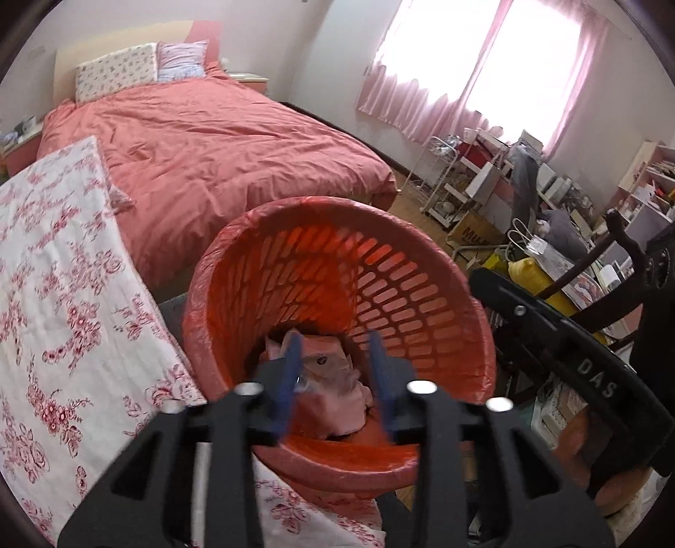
Which of the two, pixel column 279, row 61 or the salmon-pink bed at column 220, row 147, is further from the camera?

Pixel column 279, row 61.

Which of the two, pixel column 468, row 182 or pixel column 134, row 393, is further from the camera?

Pixel column 468, row 182.

Which of the two, pixel column 240, row 399 or pixel column 412, row 154, is further from the camera?

Pixel column 412, row 154.

Which of the two, pixel column 166, row 128 or pixel column 375, row 321, is further from the camera?

Pixel column 166, row 128.

Tell me the distance between the salmon-pink bed at column 220, row 147 and pixel column 240, row 399.

916 millimetres.

Can you measure pixel column 279, row 61 to pixel column 375, row 321?

3096 millimetres.

